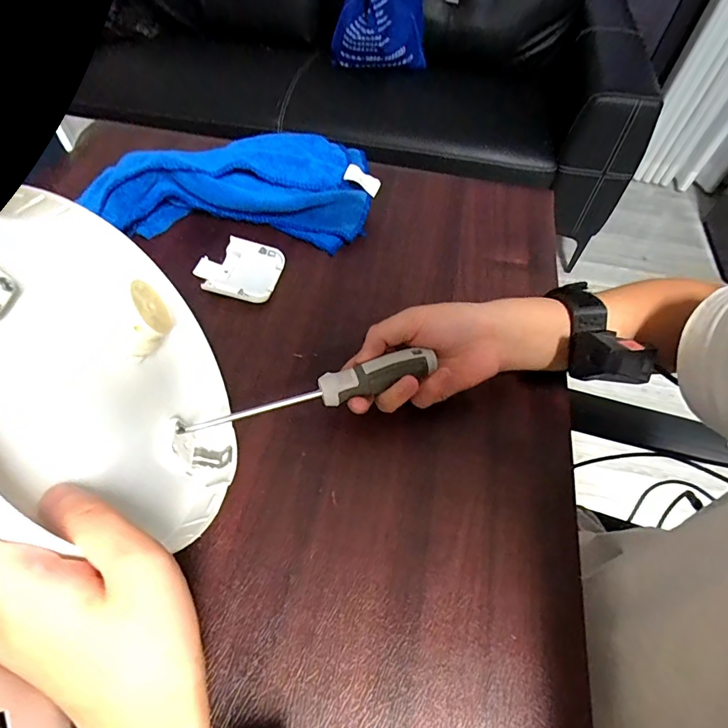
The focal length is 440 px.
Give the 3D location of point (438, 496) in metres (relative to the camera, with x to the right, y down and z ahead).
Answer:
(0.054, 0.096, 0.318)

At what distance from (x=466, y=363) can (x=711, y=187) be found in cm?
229.8

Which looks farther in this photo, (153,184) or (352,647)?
(153,184)

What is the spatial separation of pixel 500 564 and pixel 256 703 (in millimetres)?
169

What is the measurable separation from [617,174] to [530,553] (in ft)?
4.26

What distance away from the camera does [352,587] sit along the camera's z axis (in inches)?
11.15

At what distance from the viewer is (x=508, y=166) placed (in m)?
1.24

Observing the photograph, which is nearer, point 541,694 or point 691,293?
point 541,694

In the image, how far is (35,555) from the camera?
16.4 centimetres

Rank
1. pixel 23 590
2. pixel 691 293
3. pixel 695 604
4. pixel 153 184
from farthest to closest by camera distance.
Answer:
1. pixel 153 184
2. pixel 691 293
3. pixel 695 604
4. pixel 23 590

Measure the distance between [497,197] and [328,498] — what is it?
16.04 inches

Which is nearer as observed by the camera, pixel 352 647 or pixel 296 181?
pixel 352 647

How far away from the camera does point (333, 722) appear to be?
24.6 cm

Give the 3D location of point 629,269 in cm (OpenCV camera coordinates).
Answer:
(95.7, -34.2, 158.2)

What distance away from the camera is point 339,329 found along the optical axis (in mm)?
404

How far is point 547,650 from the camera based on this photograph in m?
0.27

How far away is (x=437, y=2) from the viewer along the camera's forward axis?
4.568 ft

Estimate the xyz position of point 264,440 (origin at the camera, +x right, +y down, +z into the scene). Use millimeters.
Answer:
(-75, 58, 334)

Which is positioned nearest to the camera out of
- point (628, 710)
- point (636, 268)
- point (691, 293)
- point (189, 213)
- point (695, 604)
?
point (695, 604)

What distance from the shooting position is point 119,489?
24.0 centimetres

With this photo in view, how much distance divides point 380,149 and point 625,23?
2.673 feet

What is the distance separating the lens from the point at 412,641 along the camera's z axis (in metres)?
0.27

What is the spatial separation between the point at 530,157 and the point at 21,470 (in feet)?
4.37
